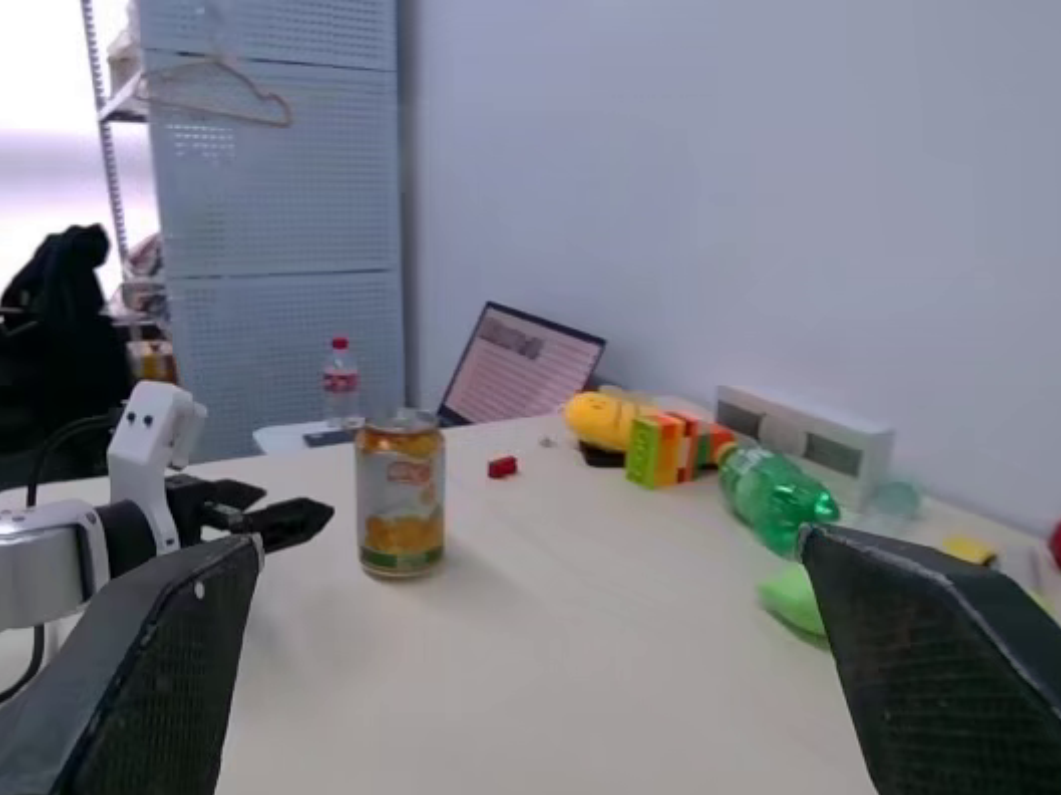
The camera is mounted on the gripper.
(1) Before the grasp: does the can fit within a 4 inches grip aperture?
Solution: Yes
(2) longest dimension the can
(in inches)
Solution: 5
